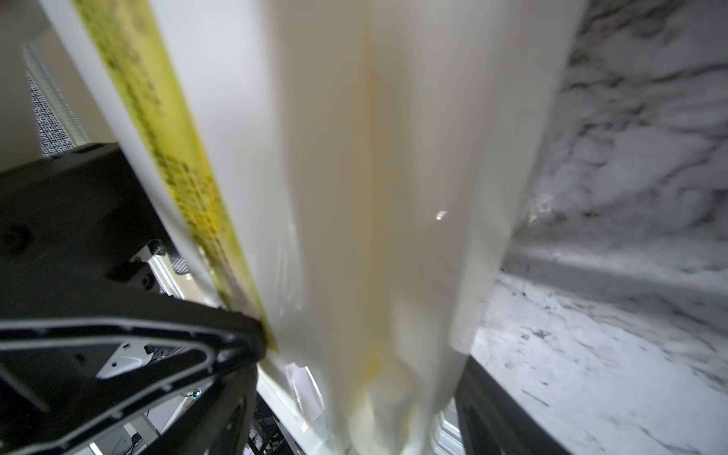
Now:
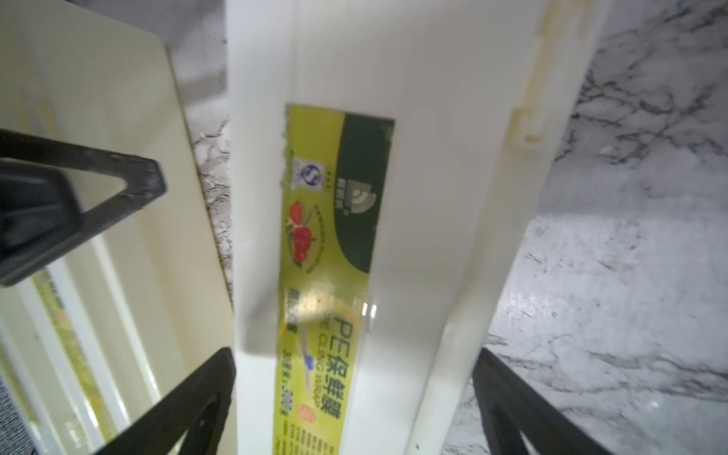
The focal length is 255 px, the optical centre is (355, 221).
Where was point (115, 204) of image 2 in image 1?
moved
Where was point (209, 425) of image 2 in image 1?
on the gripper
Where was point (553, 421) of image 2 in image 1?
on the gripper
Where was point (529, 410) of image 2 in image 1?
on the gripper
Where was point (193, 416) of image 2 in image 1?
on the gripper
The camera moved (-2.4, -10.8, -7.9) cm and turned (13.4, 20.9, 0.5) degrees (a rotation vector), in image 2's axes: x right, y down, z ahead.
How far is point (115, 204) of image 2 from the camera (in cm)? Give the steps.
Match in image 1: it moved, so can't triangulate
Depth by eye ≈ 11.9 cm
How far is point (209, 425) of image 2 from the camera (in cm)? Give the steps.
Match in image 1: it moves with the camera, so can't triangulate
Depth by eye ≈ 8.2 cm
